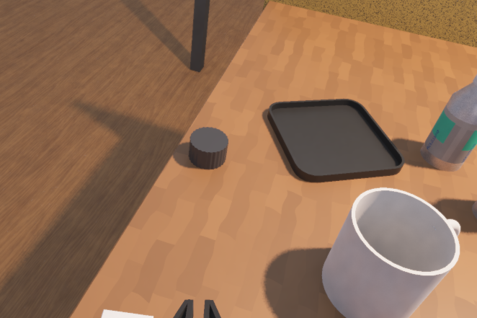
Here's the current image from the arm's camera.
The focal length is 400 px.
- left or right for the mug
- Right
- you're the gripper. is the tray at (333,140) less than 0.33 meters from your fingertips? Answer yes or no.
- No
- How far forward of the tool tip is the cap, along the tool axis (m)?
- Approximately 0.326 meters
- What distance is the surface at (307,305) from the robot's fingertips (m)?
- Approximately 0.254 meters
